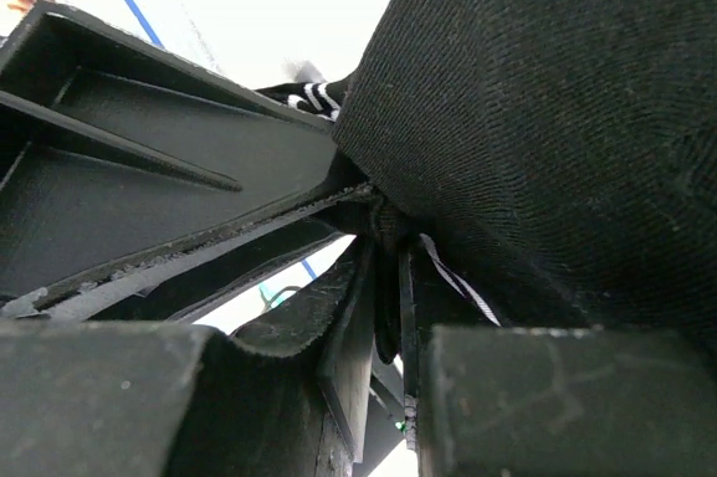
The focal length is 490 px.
Input: How should I move, left or right, to get my gripper in line with the black fabric at (569, 97)?
a: left
b: right
Output: b
